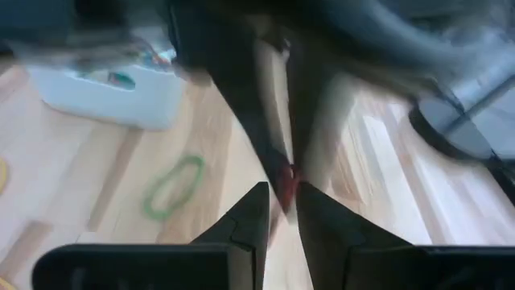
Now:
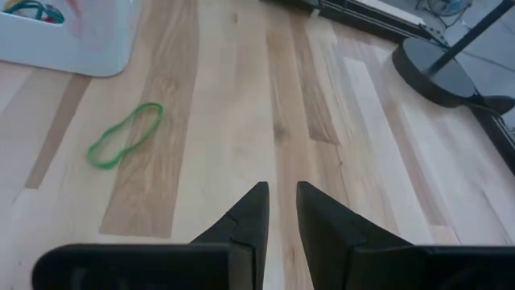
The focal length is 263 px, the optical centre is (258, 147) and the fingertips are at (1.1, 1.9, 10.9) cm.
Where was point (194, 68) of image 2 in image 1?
[230, 122]
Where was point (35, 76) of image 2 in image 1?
[98, 129]
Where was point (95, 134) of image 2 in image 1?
[145, 184]
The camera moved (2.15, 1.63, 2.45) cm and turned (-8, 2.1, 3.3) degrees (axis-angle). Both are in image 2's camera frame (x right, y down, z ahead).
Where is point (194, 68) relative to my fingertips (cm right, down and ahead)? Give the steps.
Match in image 1: (230, 122)
Lens distortion: small
Corrected for the turn = (230, 122) rotated by (8, -2.1, -3.3) degrees = (217, 86)
Disparity in x = 217 - 194 = 23 px
Pixels from centre = 217 - 258 = -41 px
Depth = (focal length * move right - pixels from centre * move ahead) / disparity = (263 * 2.15 - (-41) * 2.45) / 23 = (565.45 - (-100.45)) / 23 = 665.9 / 23 = 29.0 cm
Right of the camera = (x - centre x) * depth / focal length = (194 - 258) * 29.0 / 263 = -7.1 cm
Down from the camera = (y - centre y) * depth / focal length = (68 - 147) * 29.0 / 263 = -8.7 cm
From the fingertips = (right, down, depth) - fingertips = (-7.1, -8.7, 29.0) - (1.1, 1.9, 10.9) = (-8.2, -10.6, 18.1) cm
Between the fingers? no
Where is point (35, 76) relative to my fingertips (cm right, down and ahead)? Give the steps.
Match in image 1: (98, 129)
Lens distortion: small
Corrected for the turn = (98, 129) rotated by (8, -2.1, -3.3) degrees = (80, 101)
Disparity in x = 80 - 35 = 45 px
Pixels from centre = 80 - 258 = -178 px
Depth = (focal length * move right - pixels from centre * move ahead) / disparity = (263 * 2.15 - (-178) * 2.45) / 45 = (565.45 - (-436.1)) / 45 = 1001.55 / 45 = 22.3 cm
Right of the camera: about -19.2 cm
Down from the camera: about -6.0 cm
From the fingertips = (right, down, depth) - fingertips = (-19.2, -6.0, 22.3) - (1.1, 1.9, 10.9) = (-20.3, -7.9, 11.4) cm
Between the fingers? no
